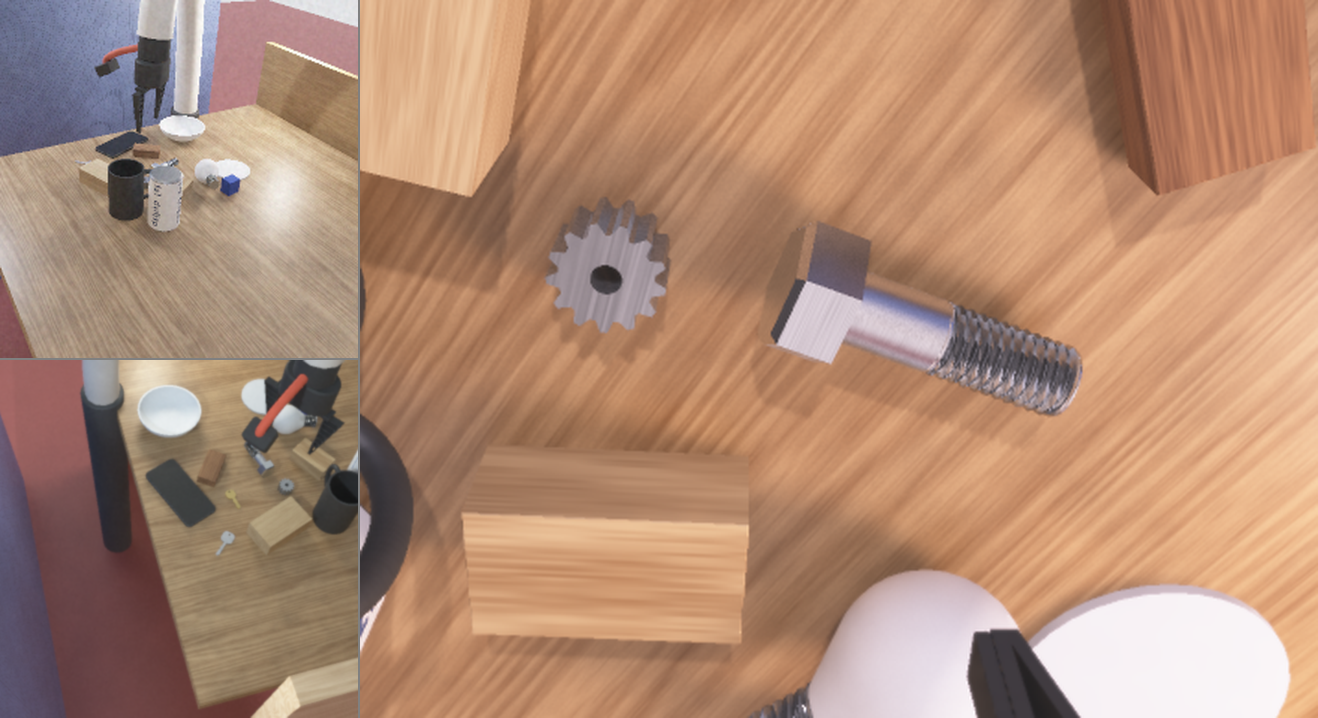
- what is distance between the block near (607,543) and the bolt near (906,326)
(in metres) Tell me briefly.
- Somewhere around 0.097 metres.
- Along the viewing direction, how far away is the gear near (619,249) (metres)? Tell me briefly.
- Estimated at 0.236 metres.
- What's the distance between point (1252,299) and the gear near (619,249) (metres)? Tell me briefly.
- Looks like 0.168 metres.
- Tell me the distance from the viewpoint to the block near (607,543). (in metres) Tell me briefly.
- It's about 0.263 metres away.
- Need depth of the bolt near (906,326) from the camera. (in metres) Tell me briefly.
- The bolt near (906,326) sits about 0.245 metres away.
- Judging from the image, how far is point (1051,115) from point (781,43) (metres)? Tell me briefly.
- ~0.068 metres
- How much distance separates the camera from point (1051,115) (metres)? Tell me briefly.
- 0.247 metres.
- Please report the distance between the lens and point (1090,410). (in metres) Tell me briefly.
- 0.291 metres.
